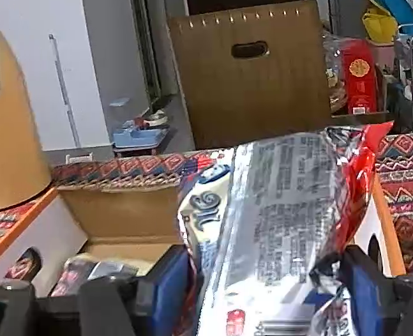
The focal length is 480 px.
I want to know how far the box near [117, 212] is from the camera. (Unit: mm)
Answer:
489
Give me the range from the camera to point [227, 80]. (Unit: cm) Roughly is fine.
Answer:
117
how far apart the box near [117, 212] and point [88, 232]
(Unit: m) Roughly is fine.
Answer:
0.05
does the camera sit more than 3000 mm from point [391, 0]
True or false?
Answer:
False
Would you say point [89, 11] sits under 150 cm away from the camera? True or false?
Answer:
False
